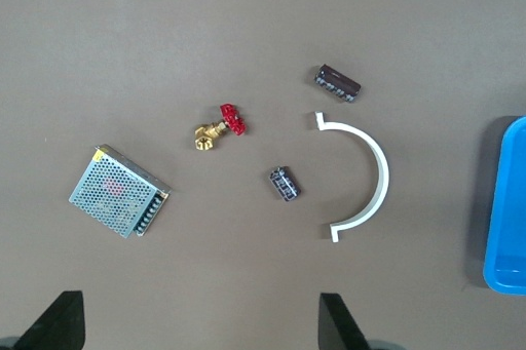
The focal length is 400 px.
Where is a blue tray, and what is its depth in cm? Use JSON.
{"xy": [518, 255], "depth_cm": 59.8}
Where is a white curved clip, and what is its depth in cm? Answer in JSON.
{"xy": [338, 126], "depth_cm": 57.1}
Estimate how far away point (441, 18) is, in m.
0.552
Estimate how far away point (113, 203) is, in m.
0.626
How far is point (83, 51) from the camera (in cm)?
60.7
